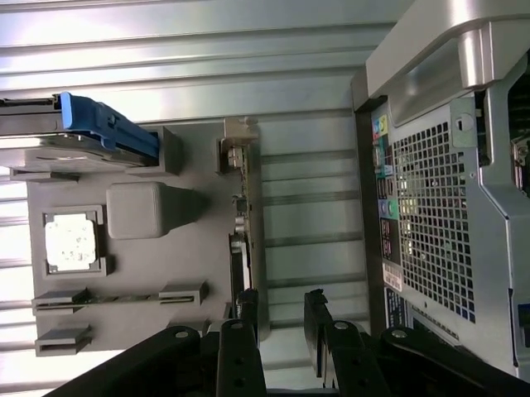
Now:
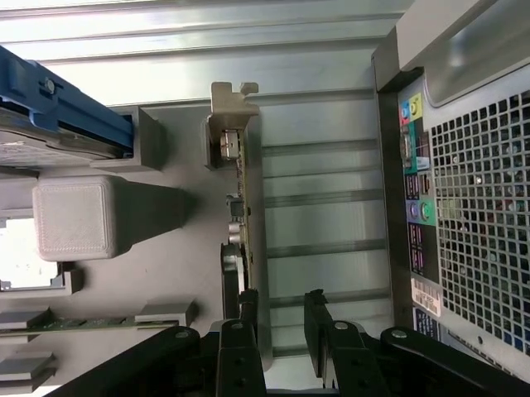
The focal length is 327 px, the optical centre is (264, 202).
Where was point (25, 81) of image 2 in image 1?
[101, 119]
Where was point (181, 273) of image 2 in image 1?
[195, 259]
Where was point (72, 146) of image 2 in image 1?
[118, 159]
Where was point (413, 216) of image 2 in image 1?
[383, 212]
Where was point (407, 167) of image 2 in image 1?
[378, 173]
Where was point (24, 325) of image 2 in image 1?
[69, 300]
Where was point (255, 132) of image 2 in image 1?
[255, 145]
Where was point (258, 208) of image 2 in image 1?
[258, 206]
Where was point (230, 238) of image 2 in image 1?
[236, 228]
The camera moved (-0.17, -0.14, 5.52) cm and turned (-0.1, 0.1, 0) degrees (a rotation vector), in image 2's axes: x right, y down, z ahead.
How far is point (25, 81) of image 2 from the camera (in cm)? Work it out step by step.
In image 1: (101, 119)
Lens distortion: small
Without the rotation = (101, 119) rotated by (0.1, -0.1, 0) degrees = (100, 118)
Shift in x = 100 - 25 = 75 px
Pixels from centre = 100 - 264 = -164 px
Depth = (focal length × move right - pixels from centre × move ahead) / shift = (327 × (-0.17) - (-164) × 5.52) / 75 = (-55.59 - (-905.28)) / 75 = 849.69 / 75 = 11.3 cm
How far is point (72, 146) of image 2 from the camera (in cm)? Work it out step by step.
In image 1: (118, 159)
Lens distortion: small
Without the rotation = (118, 159) rotated by (0.1, -0.1, 0) degrees = (117, 158)
Shift in x = 117 - 72 = 45 px
Pixels from centre = 117 - 264 = -147 px
Depth = (focal length × move right - pixels from centre × move ahead) / shift = (327 × (-0.17) - (-147) × 5.52) / 45 = (-55.59 - (-811.44)) / 45 = 755.85 / 45 = 16.8 cm
